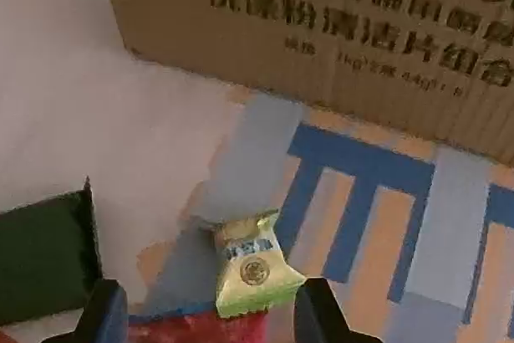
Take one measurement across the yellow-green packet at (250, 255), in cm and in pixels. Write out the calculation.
True size: about 3.3 cm
Endpoints: (241, 218), (265, 310)
Apparent size = sqrt((265 - 241)^2 + (310 - 218)^2) = 95 px
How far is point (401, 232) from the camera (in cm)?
18.4
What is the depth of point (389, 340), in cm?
16.2
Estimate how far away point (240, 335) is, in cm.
15.7
